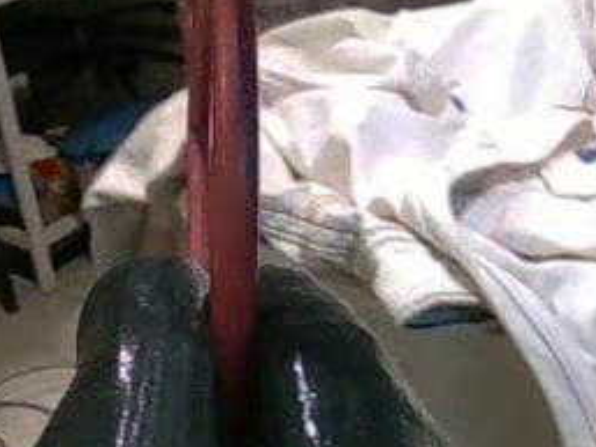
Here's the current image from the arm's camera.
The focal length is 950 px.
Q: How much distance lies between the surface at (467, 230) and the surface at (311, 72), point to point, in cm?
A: 14.1 centimetres
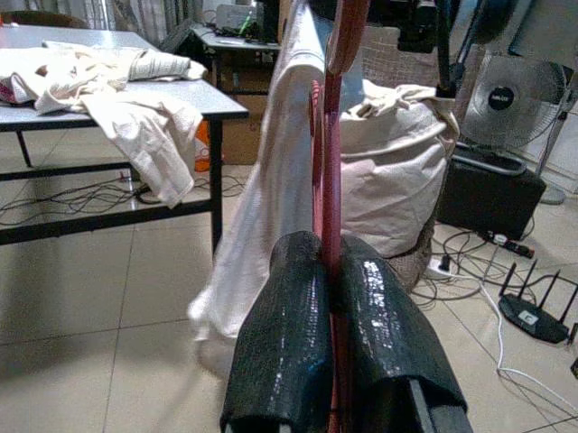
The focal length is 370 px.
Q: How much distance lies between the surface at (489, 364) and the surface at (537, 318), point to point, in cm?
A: 27.6 centimetres
